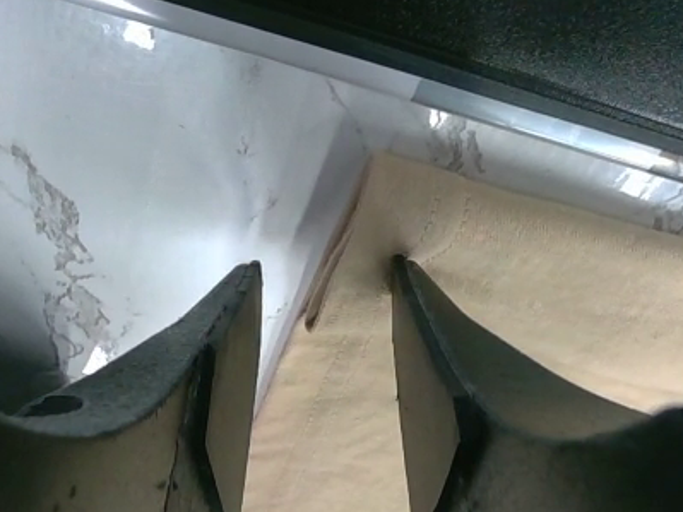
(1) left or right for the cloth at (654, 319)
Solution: right
